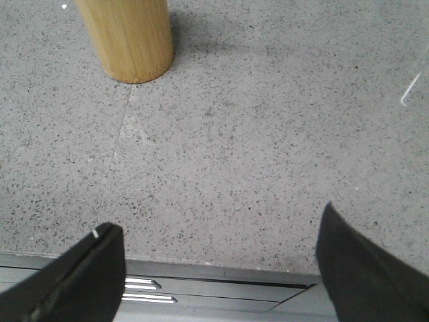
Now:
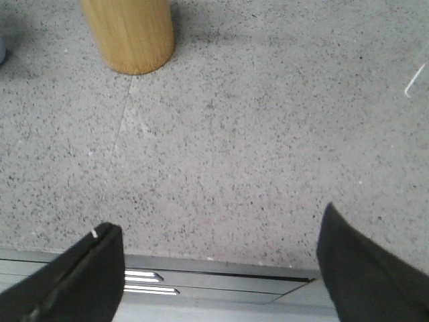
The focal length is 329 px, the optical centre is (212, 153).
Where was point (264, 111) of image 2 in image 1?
[261, 118]
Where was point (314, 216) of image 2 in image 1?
[311, 221]
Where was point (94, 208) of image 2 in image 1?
[92, 214]
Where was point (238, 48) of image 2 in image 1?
[236, 58]
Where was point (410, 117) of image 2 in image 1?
[405, 124]
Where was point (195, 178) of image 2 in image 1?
[193, 184]
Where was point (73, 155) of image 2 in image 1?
[72, 162]
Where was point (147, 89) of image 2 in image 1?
[147, 97]
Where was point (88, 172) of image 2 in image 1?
[87, 178]
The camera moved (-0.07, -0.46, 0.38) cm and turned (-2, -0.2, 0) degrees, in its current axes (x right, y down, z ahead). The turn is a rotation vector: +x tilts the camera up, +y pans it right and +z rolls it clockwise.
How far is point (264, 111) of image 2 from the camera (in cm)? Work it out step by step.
Match in image 1: (261, 118)
Lens distortion: small
Without the rotation = (261, 118) rotated by (2, 0.2, 0) degrees = (262, 106)
Parallax in y = 106 - 111 = -5 px, too small to triangulate
Estimated depth: about 32.1 cm
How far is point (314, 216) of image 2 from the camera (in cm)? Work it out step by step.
Match in image 1: (311, 221)
Lens distortion: small
Without the rotation = (311, 221) rotated by (2, 0.2, 0) degrees = (312, 209)
Parallax in y = 209 - 216 = -7 px, too small to triangulate
Estimated depth: about 27.1 cm
